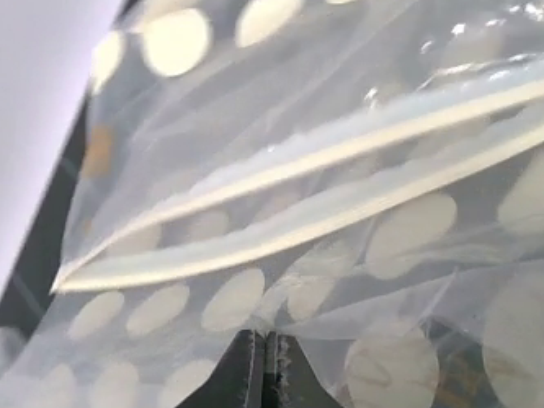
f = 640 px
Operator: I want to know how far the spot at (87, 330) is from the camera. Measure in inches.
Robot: I'd estimate 16.0in.
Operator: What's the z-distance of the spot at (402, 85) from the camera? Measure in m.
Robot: Estimated at 0.278m.
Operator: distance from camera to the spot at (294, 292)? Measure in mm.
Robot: The spot at (294, 292) sits about 302mm away.
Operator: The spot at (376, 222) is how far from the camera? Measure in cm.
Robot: 28.4cm, roughly.
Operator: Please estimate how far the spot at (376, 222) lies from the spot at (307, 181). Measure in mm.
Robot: They're about 37mm apart.
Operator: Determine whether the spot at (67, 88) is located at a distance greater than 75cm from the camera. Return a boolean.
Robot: false
